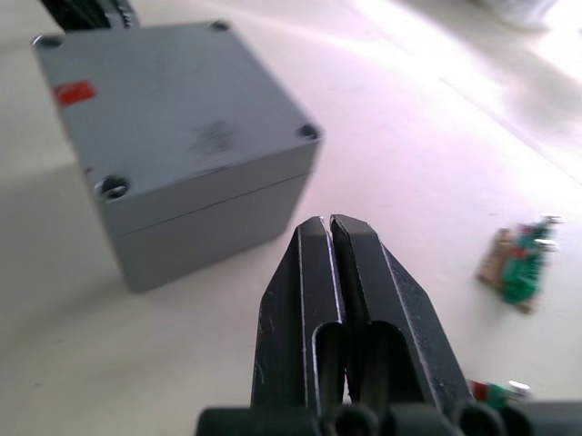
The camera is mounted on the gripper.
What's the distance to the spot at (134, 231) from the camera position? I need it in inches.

around 4.5 inches

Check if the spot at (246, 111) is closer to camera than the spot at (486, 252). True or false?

true

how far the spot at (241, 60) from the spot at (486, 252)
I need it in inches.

around 6.2 inches

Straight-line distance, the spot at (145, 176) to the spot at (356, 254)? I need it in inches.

around 2.6 inches

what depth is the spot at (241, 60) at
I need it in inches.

around 5.9 inches

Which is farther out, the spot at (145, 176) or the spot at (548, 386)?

the spot at (548, 386)

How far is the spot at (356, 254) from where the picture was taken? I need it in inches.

around 2.9 inches

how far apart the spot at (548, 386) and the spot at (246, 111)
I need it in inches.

around 6.6 inches

